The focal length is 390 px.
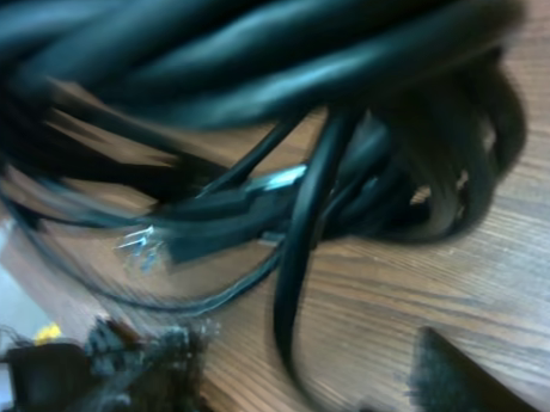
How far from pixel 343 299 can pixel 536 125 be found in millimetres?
232

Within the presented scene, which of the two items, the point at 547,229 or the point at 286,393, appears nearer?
the point at 547,229

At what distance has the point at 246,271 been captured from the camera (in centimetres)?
44.3

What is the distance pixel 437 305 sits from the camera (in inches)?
12.43

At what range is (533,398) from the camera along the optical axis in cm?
25.8

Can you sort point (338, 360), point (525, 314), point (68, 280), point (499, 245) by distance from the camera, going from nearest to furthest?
point (525, 314), point (499, 245), point (338, 360), point (68, 280)

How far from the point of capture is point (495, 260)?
0.986 ft

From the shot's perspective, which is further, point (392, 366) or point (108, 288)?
point (108, 288)

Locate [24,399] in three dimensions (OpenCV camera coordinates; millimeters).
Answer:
(-185, 144, 306)

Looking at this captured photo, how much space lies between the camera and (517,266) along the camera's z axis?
0.290 m

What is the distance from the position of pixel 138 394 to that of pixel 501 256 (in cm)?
31.3

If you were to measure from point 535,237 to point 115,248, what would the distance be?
0.541m

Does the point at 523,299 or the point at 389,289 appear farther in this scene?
the point at 389,289

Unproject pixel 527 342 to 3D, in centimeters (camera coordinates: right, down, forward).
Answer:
(18.8, 10.1, 27.1)

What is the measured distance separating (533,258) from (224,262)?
1.048 feet

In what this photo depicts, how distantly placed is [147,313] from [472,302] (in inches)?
15.34

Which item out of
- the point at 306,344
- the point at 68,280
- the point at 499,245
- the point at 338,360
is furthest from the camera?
the point at 68,280

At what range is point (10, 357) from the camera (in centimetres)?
32.4

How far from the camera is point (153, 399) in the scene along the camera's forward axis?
67mm

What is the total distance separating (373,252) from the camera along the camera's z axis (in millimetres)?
364

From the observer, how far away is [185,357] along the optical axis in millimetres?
82

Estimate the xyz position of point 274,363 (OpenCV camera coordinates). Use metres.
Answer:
(0.000, 0.156, 0.385)

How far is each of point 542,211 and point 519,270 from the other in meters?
0.051
